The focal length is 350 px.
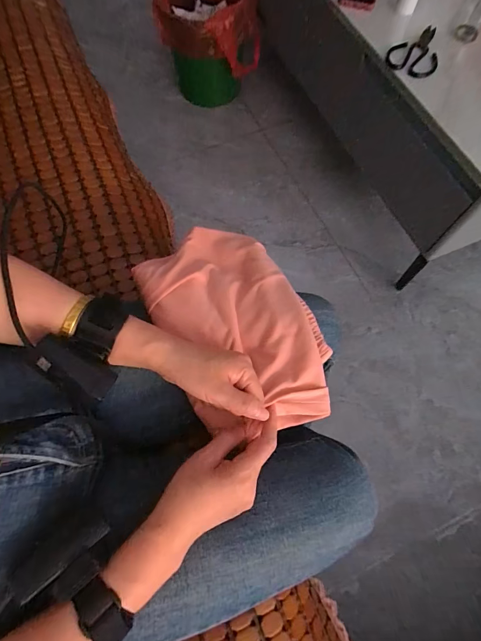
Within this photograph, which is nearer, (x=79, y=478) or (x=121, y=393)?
(x=79, y=478)

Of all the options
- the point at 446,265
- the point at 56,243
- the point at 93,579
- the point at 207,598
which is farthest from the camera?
the point at 446,265

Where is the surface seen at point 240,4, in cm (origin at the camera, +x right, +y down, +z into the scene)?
(-0.1, -82.1, 90.0)

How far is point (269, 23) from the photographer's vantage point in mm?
921

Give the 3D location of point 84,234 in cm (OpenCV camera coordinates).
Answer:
(-23.4, -12.8, 51.9)

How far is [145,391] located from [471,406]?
79.6cm

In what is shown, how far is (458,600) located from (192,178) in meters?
1.23

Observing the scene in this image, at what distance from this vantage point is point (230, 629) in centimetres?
35.9

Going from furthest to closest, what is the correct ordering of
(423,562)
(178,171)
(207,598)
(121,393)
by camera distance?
1. (178,171)
2. (423,562)
3. (121,393)
4. (207,598)

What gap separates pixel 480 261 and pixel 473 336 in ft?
0.81

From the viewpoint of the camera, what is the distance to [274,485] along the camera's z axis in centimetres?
35.6

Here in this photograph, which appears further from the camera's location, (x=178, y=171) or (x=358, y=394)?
(x=178, y=171)

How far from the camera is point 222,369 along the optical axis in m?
0.33

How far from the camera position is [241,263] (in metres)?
0.42

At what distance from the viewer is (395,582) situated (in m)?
0.72

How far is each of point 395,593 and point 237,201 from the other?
1025 millimetres

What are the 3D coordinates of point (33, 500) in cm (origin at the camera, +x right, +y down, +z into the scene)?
(-16.8, 14.6, 28.1)

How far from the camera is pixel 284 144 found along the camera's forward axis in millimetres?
1089

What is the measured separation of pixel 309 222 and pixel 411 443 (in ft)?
2.08

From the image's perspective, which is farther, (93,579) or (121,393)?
(121,393)

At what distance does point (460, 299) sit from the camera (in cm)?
92.8

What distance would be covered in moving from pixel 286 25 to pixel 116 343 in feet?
3.26

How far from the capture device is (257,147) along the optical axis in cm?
109.9
